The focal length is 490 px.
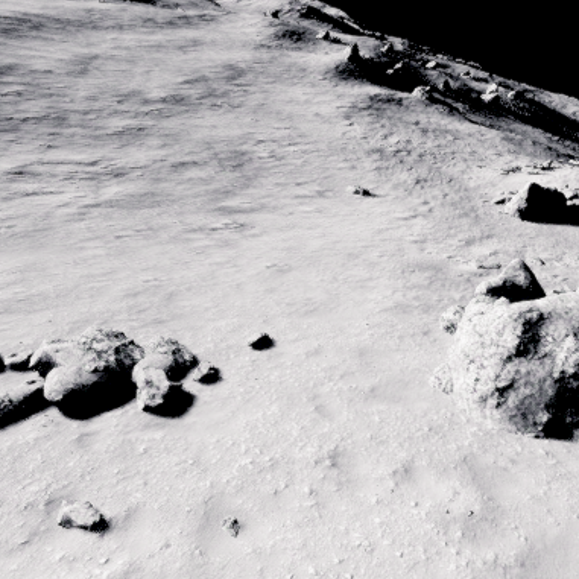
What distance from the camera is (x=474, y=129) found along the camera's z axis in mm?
59091

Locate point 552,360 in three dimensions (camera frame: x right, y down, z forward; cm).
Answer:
(491, 127, 920)

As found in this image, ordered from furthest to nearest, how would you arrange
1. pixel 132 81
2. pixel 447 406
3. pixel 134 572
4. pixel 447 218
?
pixel 132 81 > pixel 447 218 > pixel 447 406 > pixel 134 572

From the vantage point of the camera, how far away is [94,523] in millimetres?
6881

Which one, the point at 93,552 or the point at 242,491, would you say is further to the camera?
the point at 242,491

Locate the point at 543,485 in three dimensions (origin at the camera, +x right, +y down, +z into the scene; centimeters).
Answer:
(393, 296, 787)

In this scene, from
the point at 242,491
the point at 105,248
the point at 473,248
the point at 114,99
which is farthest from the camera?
the point at 114,99

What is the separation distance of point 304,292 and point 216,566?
9.90 metres

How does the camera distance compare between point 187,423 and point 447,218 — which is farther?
point 447,218

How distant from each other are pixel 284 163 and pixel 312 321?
84.5 ft

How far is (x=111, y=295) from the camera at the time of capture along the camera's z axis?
1444 centimetres

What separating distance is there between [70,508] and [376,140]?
43994 mm

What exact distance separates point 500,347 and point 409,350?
281 centimetres

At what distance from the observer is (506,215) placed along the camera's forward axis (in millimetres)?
30014

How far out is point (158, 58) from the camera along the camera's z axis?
65269 millimetres

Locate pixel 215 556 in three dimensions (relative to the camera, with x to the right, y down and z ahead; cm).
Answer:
(-92, 327, 654)

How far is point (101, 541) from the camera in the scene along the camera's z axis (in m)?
6.71

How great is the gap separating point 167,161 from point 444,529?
31.1m

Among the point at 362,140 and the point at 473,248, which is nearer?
the point at 473,248

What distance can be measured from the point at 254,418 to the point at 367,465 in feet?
7.35

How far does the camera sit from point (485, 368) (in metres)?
9.71

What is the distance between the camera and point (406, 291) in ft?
53.6

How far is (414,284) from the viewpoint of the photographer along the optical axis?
17057 mm
